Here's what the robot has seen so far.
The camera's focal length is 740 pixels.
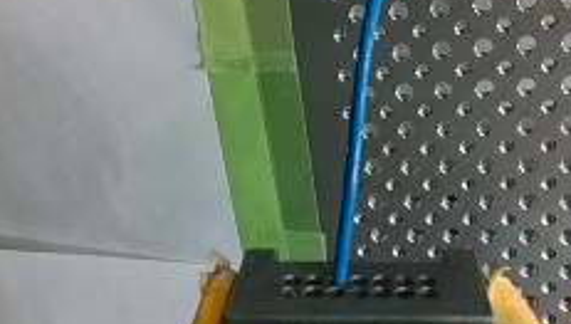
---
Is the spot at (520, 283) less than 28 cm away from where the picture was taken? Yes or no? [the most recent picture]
No.
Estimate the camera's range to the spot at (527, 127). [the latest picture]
36.4 cm.
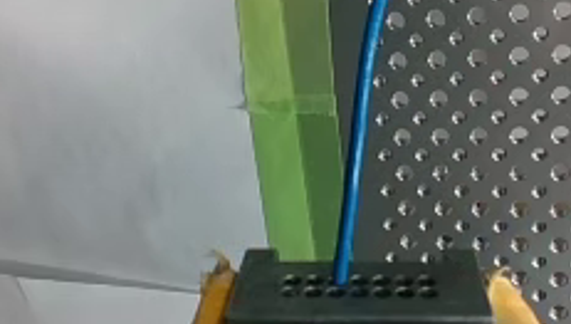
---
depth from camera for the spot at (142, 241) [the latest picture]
46.8 cm.
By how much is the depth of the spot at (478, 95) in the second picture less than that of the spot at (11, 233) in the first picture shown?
12.8 cm.
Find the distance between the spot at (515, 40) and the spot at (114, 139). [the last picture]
23.5 cm.
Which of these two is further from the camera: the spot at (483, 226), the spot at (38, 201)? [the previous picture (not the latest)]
The spot at (38, 201).
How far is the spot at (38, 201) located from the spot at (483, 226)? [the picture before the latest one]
27.3 cm.
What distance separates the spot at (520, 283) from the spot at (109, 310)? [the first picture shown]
26.2 cm.
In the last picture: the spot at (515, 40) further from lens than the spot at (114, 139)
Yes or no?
No.
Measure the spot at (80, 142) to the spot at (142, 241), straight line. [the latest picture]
7.0 cm.
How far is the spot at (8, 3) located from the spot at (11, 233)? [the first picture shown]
15.3 cm.
